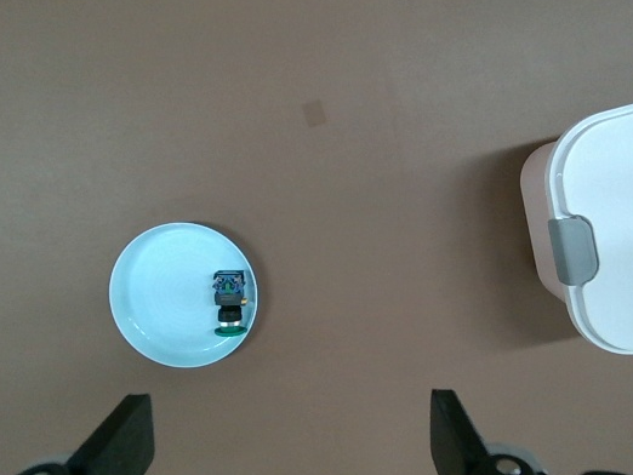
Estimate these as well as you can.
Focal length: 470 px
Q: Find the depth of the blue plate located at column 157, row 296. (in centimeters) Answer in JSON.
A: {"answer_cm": 60.3}
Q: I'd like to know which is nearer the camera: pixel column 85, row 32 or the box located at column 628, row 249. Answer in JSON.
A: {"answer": "box located at column 628, row 249"}
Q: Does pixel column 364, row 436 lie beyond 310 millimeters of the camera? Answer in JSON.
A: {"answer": true}
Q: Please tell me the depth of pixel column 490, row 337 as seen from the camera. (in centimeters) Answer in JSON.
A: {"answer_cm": 60.2}
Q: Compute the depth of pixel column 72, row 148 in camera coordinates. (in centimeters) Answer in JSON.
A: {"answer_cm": 58.2}
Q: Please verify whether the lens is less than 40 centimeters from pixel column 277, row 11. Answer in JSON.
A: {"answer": false}
